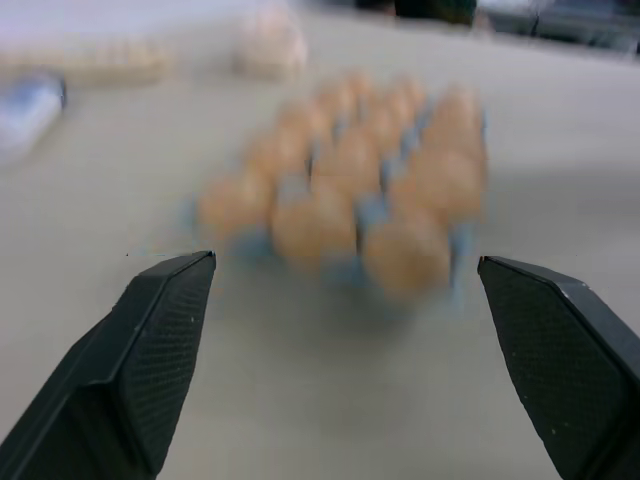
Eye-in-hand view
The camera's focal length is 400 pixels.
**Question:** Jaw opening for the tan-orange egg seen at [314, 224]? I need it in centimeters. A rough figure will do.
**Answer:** 4 cm

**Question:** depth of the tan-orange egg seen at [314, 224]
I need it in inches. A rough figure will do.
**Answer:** 7 in

